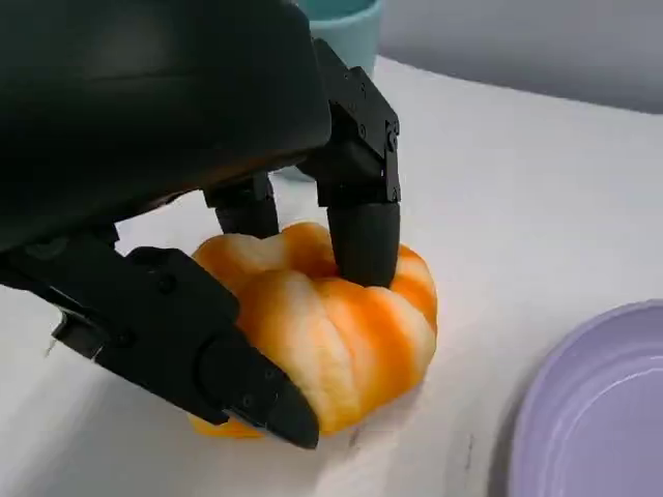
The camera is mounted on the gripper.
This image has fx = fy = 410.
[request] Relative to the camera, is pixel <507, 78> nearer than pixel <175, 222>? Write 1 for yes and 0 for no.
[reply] 0
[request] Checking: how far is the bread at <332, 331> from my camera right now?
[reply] 124 mm
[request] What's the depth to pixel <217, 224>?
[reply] 242 mm
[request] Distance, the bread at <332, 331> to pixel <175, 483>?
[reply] 90 mm
